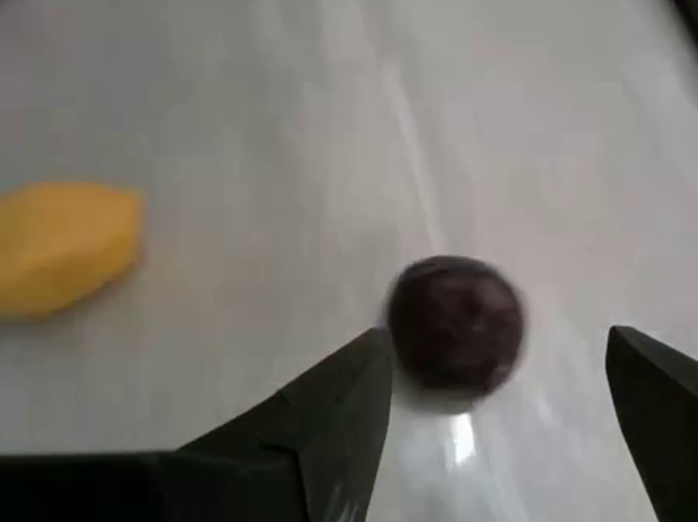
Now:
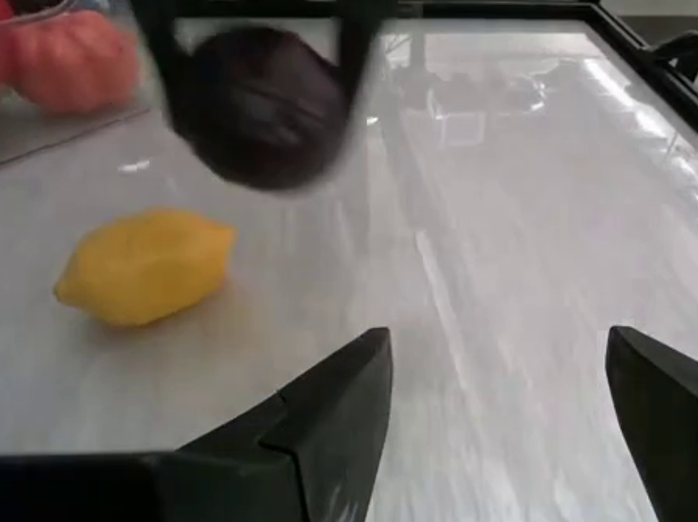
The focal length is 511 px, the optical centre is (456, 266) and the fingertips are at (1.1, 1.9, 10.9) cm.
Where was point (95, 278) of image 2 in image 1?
out of view
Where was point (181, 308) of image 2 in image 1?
[86, 294]
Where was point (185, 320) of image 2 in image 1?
[94, 303]
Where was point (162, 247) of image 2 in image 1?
[52, 244]
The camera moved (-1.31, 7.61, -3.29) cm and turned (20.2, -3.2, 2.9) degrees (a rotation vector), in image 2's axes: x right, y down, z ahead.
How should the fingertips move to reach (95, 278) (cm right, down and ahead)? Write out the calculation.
In image 1: out of view, so can't triangulate
Depth by eye ≈ 21.8 cm
Right of the camera ≈ -15.6 cm
Down from the camera ≈ 0.5 cm
Offset = (right, down, depth) - fingertips = (-15.6, 0.5, 21.8) - (1.1, 1.9, 10.9) = (-16.7, -1.4, 10.9) cm
Between the fingers? no
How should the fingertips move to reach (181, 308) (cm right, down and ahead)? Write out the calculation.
In image 1: (86, 294)
Lens distortion: small
Corrected for the turn = (86, 294) rotated by (-20.2, 3.2, -2.9) degrees = (103, 501)
Shift in y = 501 - 308 = 193 px
Pixels from centre = 501 - 266 = 235 px
Depth = (focal length * move down - pixels from centre * move ahead) / shift = (511 * 7.61 - 235 * (-3.29)) / 193 = (3888.71 - (-773.15)) / 193 = 4661.86 / 193 = 24.2 cm
Right of the camera = (x - centre x) * depth / focal length = (181 - 456) * 24.2 / 511 = -13.0 cm
Down from the camera = (y - centre y) * depth / focal length = (308 - 266) * 24.2 / 511 = 2.0 cm
Offset = (right, down, depth) - fingertips = (-13.0, 2.0, 24.2) - (1.1, 1.9, 10.9) = (-14.1, 0.1, 13.3) cm
Between the fingers? no
